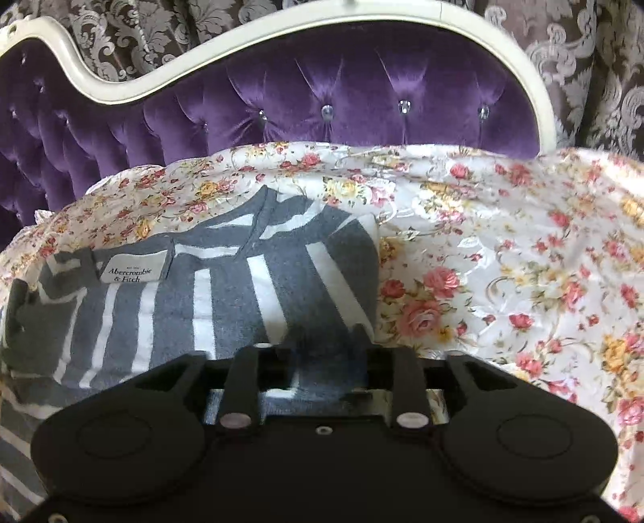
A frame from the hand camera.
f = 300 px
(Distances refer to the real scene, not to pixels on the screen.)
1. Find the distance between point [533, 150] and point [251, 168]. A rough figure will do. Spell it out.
Thirty-seven centimetres.
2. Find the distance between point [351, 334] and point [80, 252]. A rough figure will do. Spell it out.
Twenty-nine centimetres.
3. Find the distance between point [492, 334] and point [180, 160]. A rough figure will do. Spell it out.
Forty-six centimetres.
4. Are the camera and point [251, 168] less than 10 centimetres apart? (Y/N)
N.
